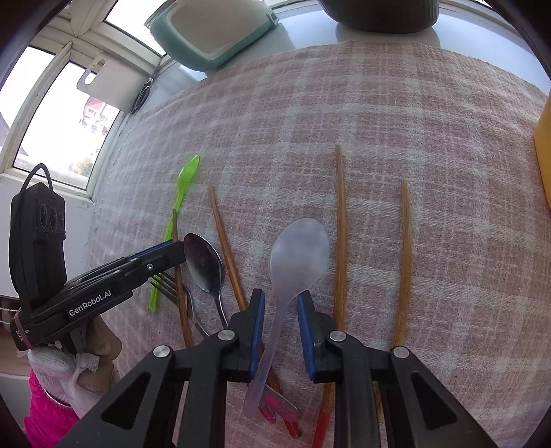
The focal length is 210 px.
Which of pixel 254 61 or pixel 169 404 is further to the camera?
pixel 254 61

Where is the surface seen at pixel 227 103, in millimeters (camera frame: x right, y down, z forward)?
(-56, -152, 197)

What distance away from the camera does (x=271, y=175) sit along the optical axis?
15.2 cm

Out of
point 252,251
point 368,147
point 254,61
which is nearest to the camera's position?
point 368,147

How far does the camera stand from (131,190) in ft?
0.92

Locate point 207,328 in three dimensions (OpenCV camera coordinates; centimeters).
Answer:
(-5.8, 7.3, 15.8)

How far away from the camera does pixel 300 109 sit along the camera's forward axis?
150 millimetres

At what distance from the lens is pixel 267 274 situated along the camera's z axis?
0.14 metres

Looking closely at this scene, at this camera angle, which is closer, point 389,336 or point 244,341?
point 244,341

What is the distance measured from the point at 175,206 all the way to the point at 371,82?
0.22 meters

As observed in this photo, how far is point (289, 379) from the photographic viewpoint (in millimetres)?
120

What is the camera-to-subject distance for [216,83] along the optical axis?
0.22m

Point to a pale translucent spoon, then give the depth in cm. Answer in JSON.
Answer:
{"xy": [293, 275], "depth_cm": 13.2}

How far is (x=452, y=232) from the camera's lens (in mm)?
90

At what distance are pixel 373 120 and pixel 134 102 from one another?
675mm

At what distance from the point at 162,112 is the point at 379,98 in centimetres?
34.7

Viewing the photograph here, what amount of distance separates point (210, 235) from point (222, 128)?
0.365 ft

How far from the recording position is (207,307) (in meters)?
0.16
